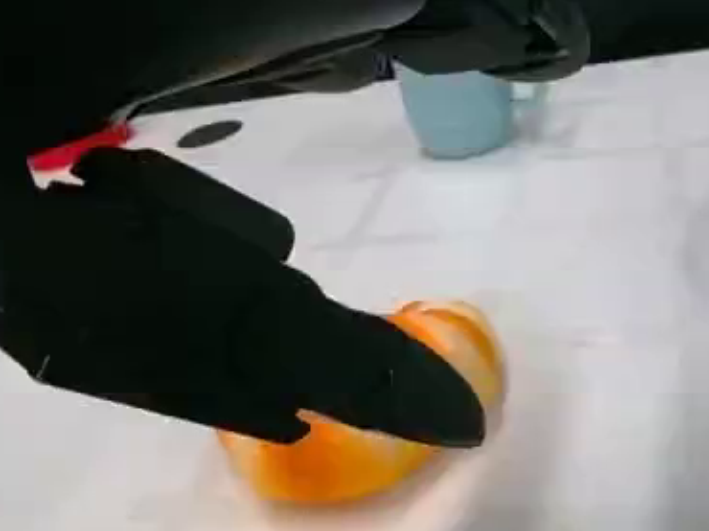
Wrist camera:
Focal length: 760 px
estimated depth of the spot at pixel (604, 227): 36.2 centimetres
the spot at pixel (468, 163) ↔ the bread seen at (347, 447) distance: 27.0 centimetres
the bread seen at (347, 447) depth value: 24.0 centimetres
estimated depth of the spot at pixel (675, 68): 53.3 centimetres
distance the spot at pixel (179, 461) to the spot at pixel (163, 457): 0.8 centimetres
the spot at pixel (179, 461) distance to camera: 29.3 centimetres
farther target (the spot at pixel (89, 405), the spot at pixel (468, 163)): the spot at pixel (468, 163)
